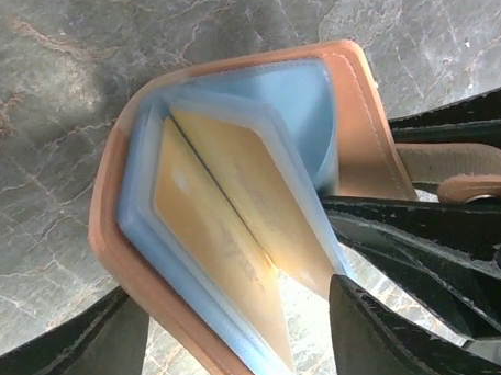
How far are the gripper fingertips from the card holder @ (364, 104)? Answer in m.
0.066 metres
